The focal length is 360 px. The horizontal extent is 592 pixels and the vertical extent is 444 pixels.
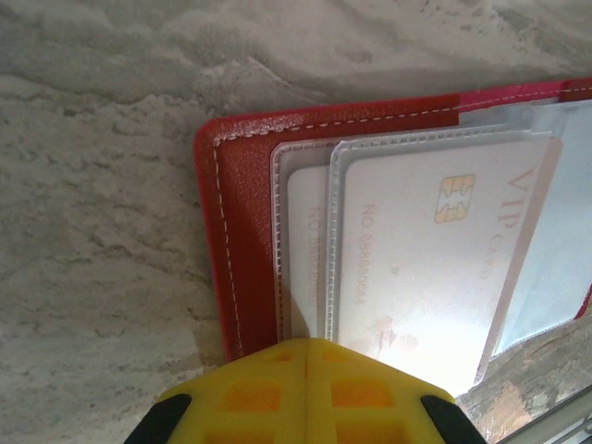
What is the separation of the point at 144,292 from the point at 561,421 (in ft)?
0.93

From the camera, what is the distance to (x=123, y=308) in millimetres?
75

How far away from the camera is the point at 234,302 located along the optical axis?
8.2 cm

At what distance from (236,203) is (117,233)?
2.3 cm

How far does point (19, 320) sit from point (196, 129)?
4.9 cm

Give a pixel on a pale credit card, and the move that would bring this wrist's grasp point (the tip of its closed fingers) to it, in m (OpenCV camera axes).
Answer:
(416,268), offset (0.029, -0.023, 0.002)

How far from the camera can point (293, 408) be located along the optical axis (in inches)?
2.32

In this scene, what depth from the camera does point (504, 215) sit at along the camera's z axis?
3.91 inches

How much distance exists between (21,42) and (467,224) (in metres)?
0.10

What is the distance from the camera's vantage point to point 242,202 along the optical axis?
0.239ft

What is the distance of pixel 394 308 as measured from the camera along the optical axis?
0.320ft

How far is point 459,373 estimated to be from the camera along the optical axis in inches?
4.90

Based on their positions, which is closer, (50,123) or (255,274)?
(50,123)

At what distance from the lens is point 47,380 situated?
74 millimetres

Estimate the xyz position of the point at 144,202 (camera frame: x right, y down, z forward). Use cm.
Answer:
(-2.9, -0.4, 6.8)

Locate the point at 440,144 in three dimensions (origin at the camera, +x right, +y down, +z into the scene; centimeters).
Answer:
(3.2, -1.8, 8.2)

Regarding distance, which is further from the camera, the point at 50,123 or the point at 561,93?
the point at 561,93

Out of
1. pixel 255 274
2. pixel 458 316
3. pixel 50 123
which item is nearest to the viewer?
pixel 50 123
